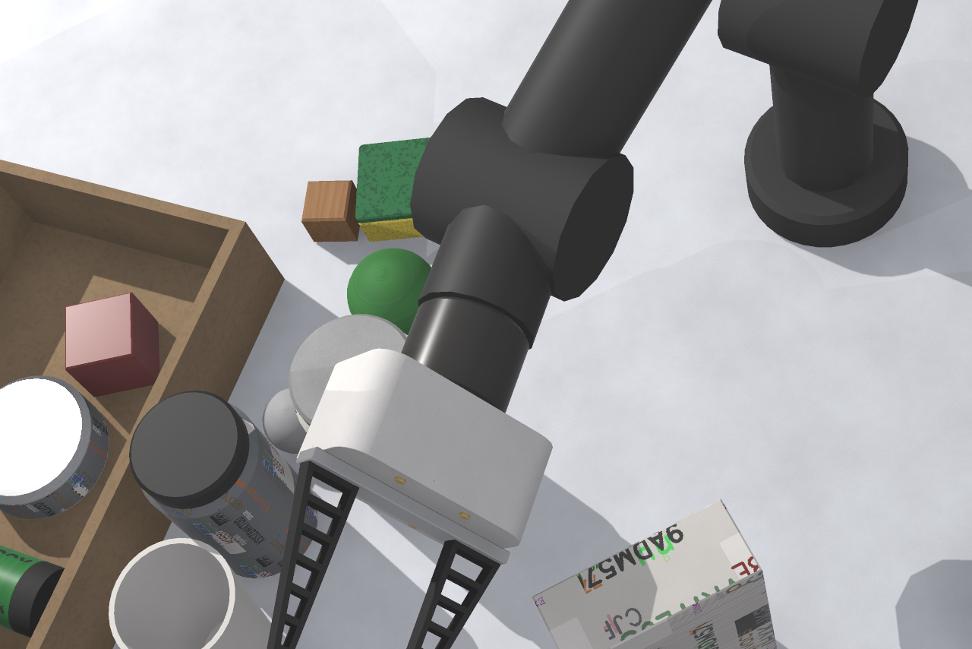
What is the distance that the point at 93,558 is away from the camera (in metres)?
0.90

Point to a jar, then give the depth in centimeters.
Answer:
[218, 479], 83.1 centimeters

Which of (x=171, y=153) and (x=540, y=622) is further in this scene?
(x=171, y=153)

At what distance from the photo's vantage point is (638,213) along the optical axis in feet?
3.28

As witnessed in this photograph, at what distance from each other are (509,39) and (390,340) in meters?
0.30

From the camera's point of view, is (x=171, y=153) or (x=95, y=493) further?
(x=171, y=153)

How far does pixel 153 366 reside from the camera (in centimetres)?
100.9

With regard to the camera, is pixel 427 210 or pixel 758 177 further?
pixel 758 177

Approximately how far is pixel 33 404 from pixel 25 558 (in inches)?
3.90

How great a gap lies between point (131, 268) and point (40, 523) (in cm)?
17.9

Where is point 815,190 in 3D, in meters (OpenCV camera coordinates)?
(0.193, -0.079, 0.942)

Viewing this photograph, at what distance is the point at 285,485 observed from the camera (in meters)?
0.90

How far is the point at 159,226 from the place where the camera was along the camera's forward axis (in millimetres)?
1008

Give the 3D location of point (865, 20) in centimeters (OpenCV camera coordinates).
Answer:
(18.5, -14.8, 78.3)

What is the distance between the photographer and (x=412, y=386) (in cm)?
67.4

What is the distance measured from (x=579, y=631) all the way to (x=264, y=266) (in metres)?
0.40

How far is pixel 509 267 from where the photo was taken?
0.72 m

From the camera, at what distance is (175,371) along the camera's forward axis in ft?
3.07
